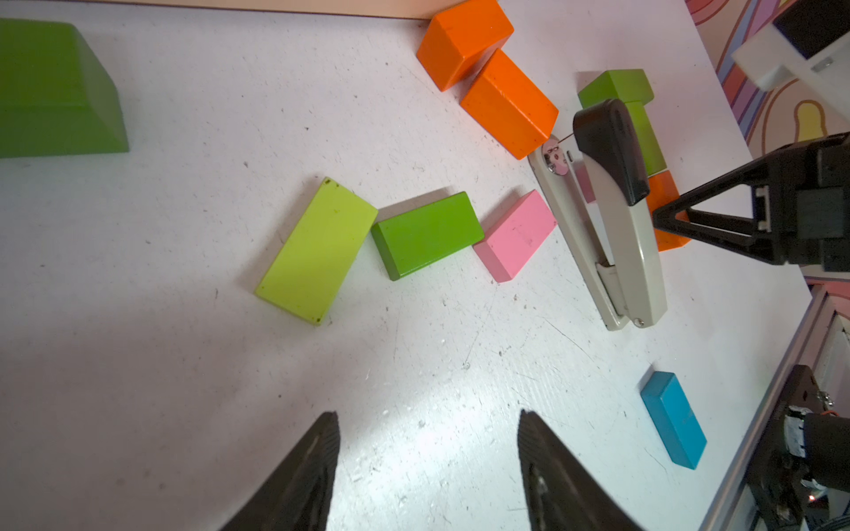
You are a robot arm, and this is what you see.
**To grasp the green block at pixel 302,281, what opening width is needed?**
2.9 cm

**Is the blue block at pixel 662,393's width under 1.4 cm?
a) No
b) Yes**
a

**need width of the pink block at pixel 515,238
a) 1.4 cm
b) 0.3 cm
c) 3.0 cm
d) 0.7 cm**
c

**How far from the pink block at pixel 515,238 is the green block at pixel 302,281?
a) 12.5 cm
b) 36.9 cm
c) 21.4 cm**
a

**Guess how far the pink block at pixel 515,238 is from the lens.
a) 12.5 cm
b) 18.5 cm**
b

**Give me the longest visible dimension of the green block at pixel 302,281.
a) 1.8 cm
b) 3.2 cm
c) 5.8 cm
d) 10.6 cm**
c

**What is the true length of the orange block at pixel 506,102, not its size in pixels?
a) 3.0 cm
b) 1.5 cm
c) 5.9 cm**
c

